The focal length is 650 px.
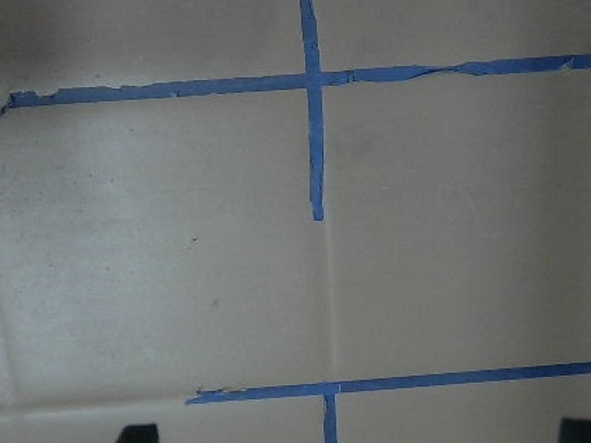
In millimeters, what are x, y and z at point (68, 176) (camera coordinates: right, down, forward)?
(-159, -32, 458)

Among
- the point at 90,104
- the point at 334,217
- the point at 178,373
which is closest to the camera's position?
the point at 90,104

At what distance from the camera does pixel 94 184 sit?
0.46 metres

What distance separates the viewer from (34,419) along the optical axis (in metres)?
0.51

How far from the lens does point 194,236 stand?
0.47m

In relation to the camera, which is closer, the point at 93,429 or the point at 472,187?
the point at 472,187

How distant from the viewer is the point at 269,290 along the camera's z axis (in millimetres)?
488

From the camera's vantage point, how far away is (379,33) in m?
0.44

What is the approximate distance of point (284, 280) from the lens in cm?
48.6

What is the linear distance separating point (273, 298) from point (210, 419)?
4.44 inches

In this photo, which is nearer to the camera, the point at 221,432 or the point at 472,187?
the point at 472,187

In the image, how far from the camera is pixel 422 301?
1.624 ft

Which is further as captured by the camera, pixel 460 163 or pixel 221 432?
pixel 221 432

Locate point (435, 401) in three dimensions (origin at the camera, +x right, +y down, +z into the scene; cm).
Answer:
(11.1, 14.3, 52.1)

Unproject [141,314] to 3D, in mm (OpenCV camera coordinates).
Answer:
(-114, 69, 489)

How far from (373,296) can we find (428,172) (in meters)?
0.10

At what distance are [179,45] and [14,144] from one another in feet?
0.44

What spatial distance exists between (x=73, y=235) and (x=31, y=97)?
10.0 centimetres

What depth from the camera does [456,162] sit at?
465 millimetres

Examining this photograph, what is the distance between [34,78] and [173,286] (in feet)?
0.57

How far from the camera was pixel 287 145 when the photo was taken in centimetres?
45.7

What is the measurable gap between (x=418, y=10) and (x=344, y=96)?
0.07 metres

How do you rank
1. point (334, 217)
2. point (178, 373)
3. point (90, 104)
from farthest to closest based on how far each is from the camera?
point (178, 373) > point (334, 217) > point (90, 104)
